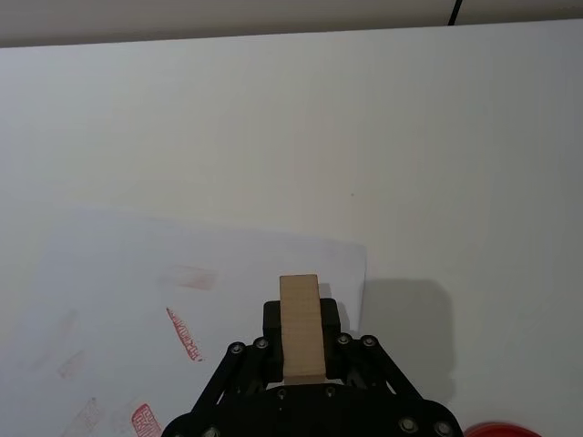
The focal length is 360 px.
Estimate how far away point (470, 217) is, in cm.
23.1
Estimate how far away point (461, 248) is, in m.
0.225
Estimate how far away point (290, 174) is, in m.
0.254
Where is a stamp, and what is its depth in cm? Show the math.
Location: (187, 340)
Edge pixels: (171, 309), (197, 361)
Apparent span = sqrt((197 - 171)**2 + (361 - 309)**2) = 58 px
Real span ~ 3.6 cm
Distance = focal length * real span / apparent span = 360 * 3.6 / 58 = 22.3 cm
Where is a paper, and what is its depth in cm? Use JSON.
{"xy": [144, 300], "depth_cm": 23.4}
